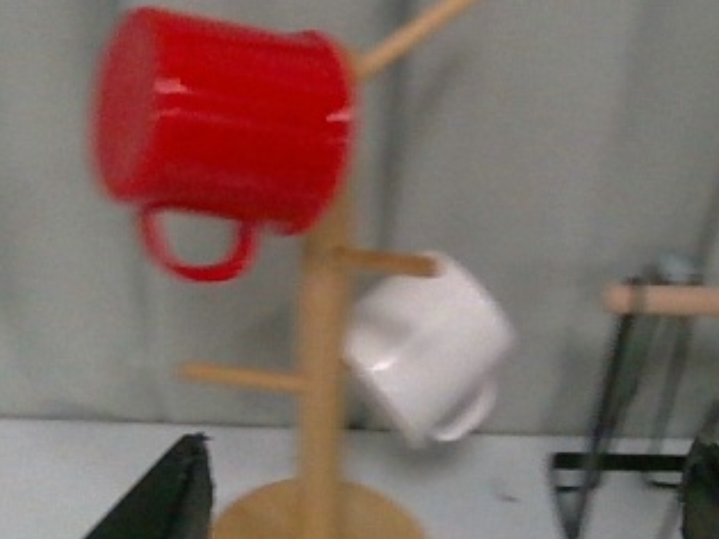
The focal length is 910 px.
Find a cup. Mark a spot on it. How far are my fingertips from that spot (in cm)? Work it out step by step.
Where the fingertips would meet: pixel (426, 443), depth ≈ 10.2 cm
Cup: pixel (430, 339), depth ≈ 39.9 cm
Ahead = object depth − fingertip depth = 39.9 − 10.2 = 29.7 cm
Right of the fingertips ≈ 2.7 cm
Down from the fingertips ≈ 1.7 cm
Total distance = √(ahead² + right² + down²) = √(29.7² + 2.7² + 1.7²) = 29.9 cm
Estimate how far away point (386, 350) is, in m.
0.398
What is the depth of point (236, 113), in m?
0.287
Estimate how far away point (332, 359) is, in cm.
38.6
